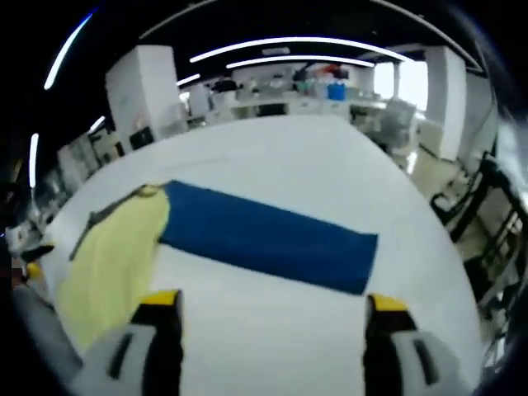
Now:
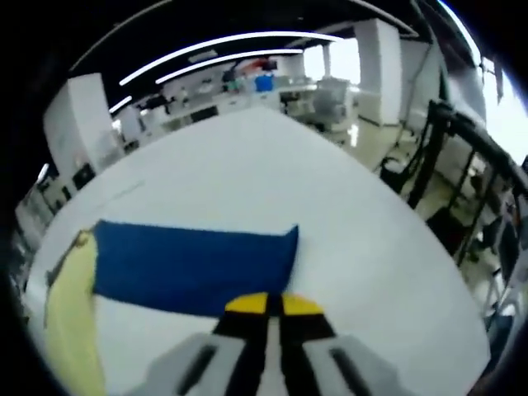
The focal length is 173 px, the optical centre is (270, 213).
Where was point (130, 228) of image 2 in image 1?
[210, 194]
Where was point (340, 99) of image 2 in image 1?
[405, 124]
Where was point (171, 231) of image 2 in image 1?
[258, 206]
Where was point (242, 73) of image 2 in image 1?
[313, 75]
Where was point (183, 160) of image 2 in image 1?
[264, 148]
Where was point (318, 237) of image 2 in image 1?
[382, 239]
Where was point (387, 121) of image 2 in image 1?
[445, 156]
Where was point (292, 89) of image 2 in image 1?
[362, 104]
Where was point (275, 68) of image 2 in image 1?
[346, 77]
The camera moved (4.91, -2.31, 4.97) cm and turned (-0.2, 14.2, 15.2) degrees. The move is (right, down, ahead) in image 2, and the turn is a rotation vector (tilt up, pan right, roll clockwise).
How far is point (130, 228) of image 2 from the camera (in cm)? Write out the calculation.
In image 1: (210, 194)
Lens distortion: too large to triangulate
Depth: about 22.6 cm
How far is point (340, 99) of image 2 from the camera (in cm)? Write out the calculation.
In image 1: (405, 124)
Lens distortion: too large to triangulate
Depth: about 176.9 cm
